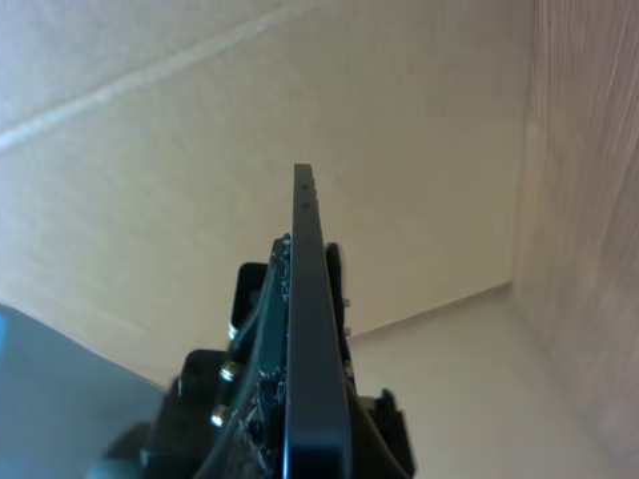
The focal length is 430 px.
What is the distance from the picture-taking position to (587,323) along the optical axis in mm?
626

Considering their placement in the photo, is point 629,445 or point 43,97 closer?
point 43,97

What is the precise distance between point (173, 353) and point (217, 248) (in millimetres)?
310

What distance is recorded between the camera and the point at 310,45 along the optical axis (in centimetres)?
42.1

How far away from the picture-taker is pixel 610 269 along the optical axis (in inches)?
19.84

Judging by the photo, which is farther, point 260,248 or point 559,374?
point 559,374

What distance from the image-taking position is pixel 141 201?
0.52 metres

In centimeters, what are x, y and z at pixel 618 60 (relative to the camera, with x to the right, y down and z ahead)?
(25.1, -15.0, 36.0)

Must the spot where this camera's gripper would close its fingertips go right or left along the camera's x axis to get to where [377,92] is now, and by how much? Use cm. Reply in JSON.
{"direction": "right", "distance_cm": 6.5}

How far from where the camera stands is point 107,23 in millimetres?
367

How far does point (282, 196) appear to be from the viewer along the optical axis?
56.3cm

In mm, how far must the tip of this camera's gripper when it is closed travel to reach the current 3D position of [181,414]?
113

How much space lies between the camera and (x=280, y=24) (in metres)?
0.40

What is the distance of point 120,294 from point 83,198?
7.79 inches

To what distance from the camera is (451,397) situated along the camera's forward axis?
34.20 inches

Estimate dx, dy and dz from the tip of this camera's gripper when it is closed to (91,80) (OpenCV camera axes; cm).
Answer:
(-21.2, -18.3, 30.4)

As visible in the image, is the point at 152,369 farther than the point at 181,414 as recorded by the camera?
Yes

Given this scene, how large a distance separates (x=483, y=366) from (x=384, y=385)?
0.21 m

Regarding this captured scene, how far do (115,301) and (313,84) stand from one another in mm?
444

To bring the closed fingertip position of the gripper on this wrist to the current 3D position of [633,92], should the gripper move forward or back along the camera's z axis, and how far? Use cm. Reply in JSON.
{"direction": "forward", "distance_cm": 26.3}

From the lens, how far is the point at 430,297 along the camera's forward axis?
0.85 meters

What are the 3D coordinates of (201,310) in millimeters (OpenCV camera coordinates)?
(-196, 119, 720)

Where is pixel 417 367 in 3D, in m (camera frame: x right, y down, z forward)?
(0.208, 0.274, 0.922)

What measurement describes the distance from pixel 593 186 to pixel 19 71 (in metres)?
0.58

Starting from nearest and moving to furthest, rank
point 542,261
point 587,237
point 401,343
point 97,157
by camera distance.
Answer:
1. point 97,157
2. point 587,237
3. point 542,261
4. point 401,343

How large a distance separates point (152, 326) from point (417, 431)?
54.1cm

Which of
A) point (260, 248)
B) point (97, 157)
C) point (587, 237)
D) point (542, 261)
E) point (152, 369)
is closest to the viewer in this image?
point (97, 157)
